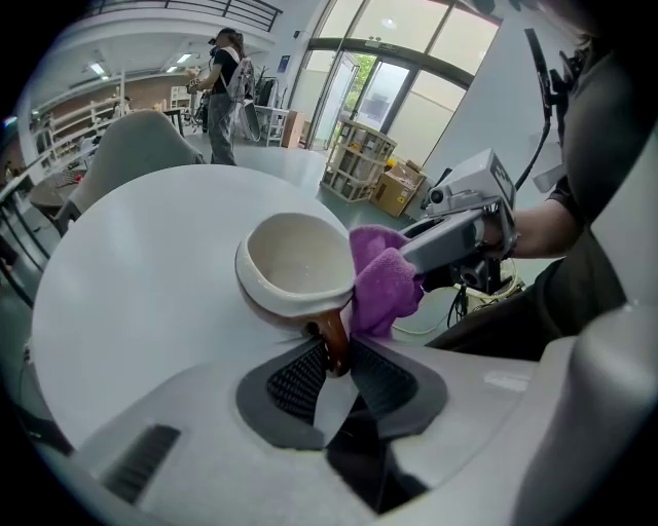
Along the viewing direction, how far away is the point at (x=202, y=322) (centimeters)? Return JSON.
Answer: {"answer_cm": 11.0}
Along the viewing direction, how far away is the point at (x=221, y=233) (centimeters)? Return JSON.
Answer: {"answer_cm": 17.6}
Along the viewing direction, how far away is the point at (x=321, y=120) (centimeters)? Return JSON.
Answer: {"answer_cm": 299.3}
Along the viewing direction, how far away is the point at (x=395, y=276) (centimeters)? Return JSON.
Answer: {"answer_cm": 9.7}
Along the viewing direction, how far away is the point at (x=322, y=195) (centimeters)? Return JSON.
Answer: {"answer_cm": 200.2}
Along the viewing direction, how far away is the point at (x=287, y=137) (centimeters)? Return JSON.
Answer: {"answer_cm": 290.0}
